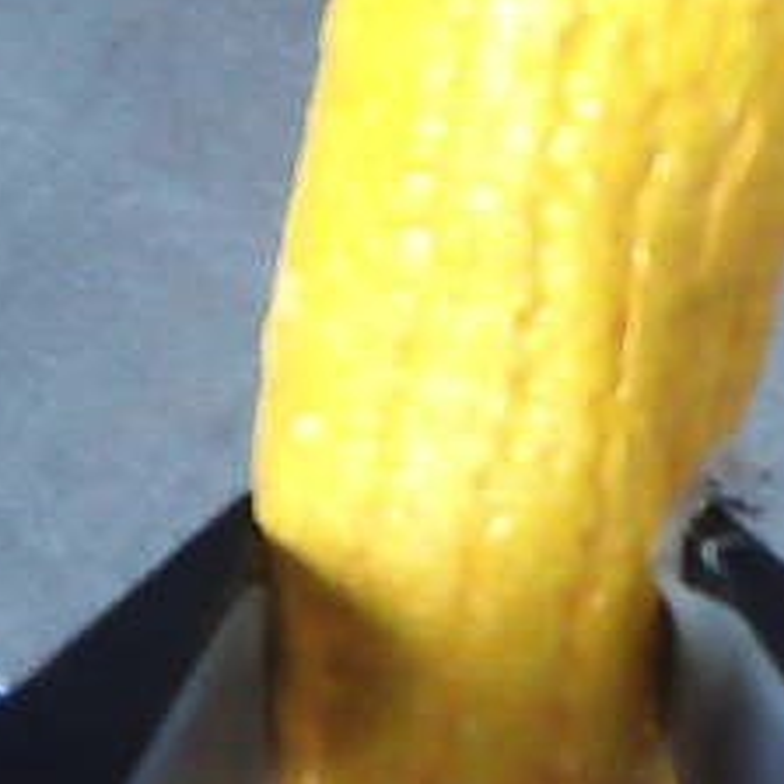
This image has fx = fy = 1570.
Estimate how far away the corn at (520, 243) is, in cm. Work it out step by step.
Actual size ≈ 3.7 cm
Endpoints: (293, 195), (779, 299)
Size in the image = sqrt((779 - 293)^2 + (299 - 195)^2) = 497 px
Distance = focal length * actual size / size in the image = 1570 * 3.7 / 497 = 11.7 cm
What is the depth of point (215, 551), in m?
0.115
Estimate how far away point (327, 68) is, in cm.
11.6
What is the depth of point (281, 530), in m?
0.118
